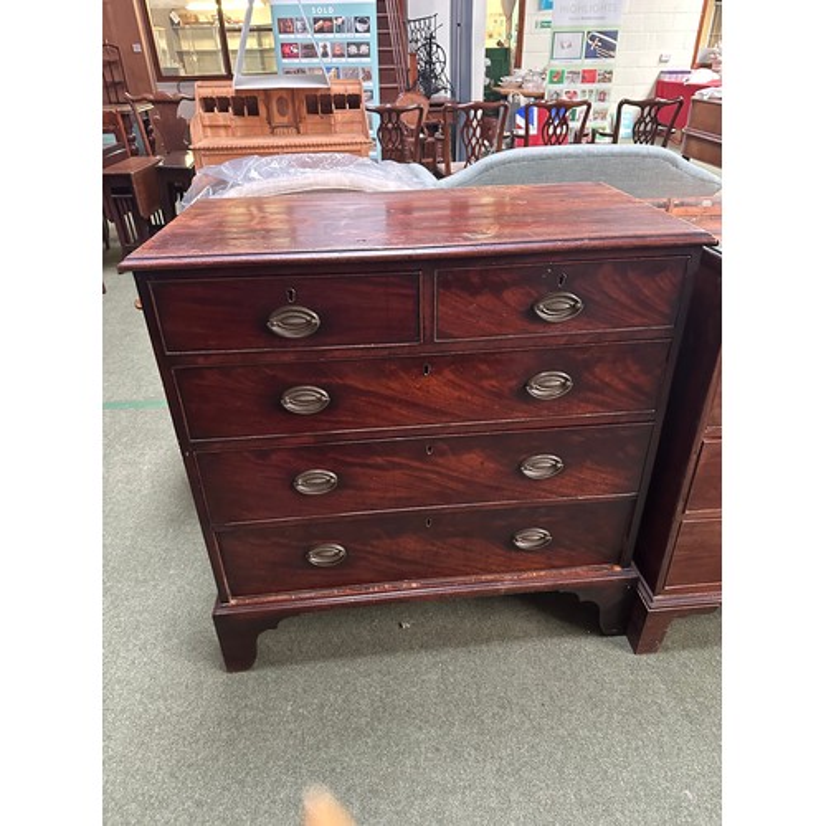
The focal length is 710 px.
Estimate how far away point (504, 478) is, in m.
1.49
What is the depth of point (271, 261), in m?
1.21
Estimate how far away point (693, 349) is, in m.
1.41
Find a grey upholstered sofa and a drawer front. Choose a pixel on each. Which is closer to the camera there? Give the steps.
Grey upholstered sofa: pixel (593, 167), depth ≈ 187.9 cm
Drawer front: pixel (417, 392), depth ≈ 136.6 cm
Depths: 136.6 < 187.9
Closer: drawer front
